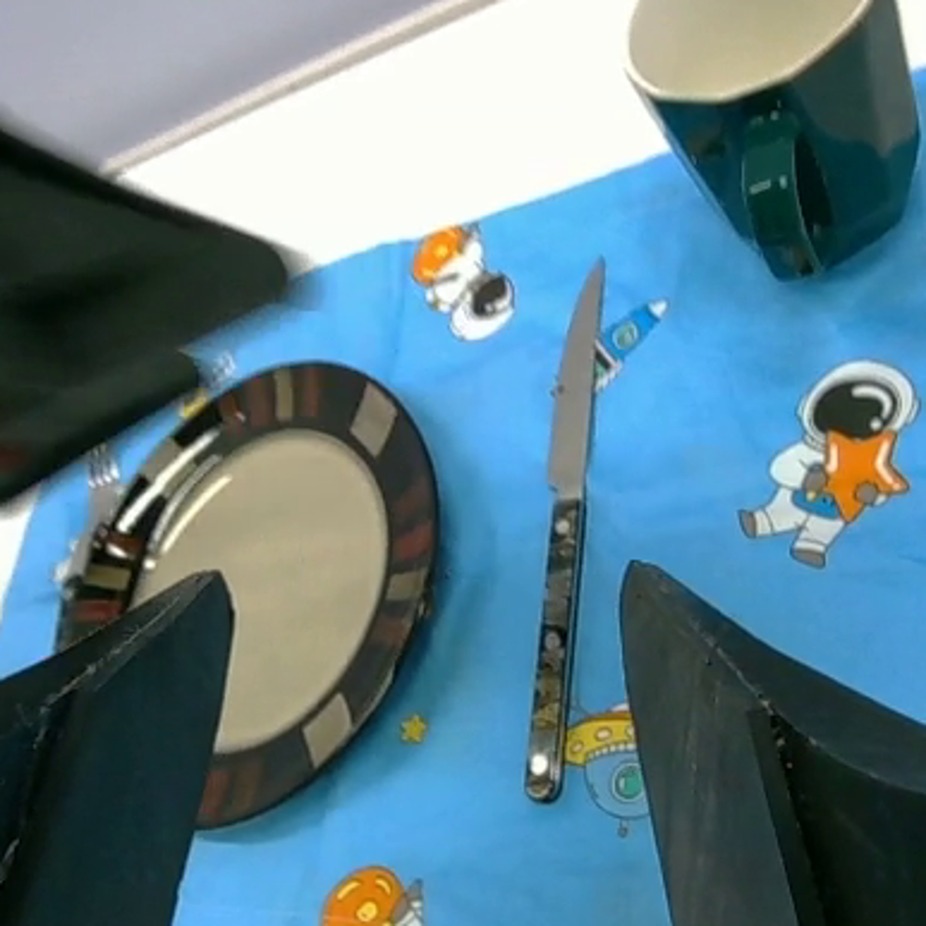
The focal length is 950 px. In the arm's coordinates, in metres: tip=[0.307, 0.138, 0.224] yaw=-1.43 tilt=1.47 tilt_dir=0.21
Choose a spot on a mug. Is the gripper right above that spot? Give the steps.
Mug: at (769, 63)
Where the gripper would land: (798, 828)
Offset right in the image ≈ 0.065 m (measured parallel to the ground, though from here the point appears left of the landing spot)
Offset up in the image ≈ 0.201 m
Image right, in the arm's axes = (cos(yaw), sin(yaw)) = (cos(-1.43), sin(-1.43)) = (0.140, -0.990)
Image up, in the arm's axes = (-sin(yaw), cos(yaw)) = (0.990, 0.140)
Move = offset right * image right + offset up * image up = 0.065 * (0.140, -0.990) + 0.201 * (0.990, 0.140) = (0.208, -0.036) m
Target = tip + move = (0.307, 0.138) + (0.208, -0.036) = (0.515, 0.102) m
Distance to move = sqrt(0.208^2 + (-0.036)^2) = 0.211 m
Lined up (within 0.02 m)? 0.211 >= 0.02, so no
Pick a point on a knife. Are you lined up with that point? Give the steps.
Knife: at (577, 369)
Where the gripper would land: (798, 828)
Offset right in the image ≈ -0.052 m
Offset up in the image ≈ 0.195 m
Image right, in the arm's axes = (cos(yaw), sin(yaw)) = (cos(-1.43), sin(-1.43)) = (0.140, -0.990)
Image up, in the arm's axes = (-sin(yaw), cos(yaw)) = (0.990, 0.140)
Move = offset right * image right + offset up * image up = -0.052 * (0.140, -0.990) + 0.195 * (0.990, 0.140) = (0.186, 0.079) m
Target = tip + move = (0.307, 0.138) + (0.186, 0.079) = (0.493, 0.217) m
Distance to move = sqrt(0.186^2 + 0.079^2) = 0.202 m
Lined up (within 0.02 m)? 0.202 >= 0.02, so no
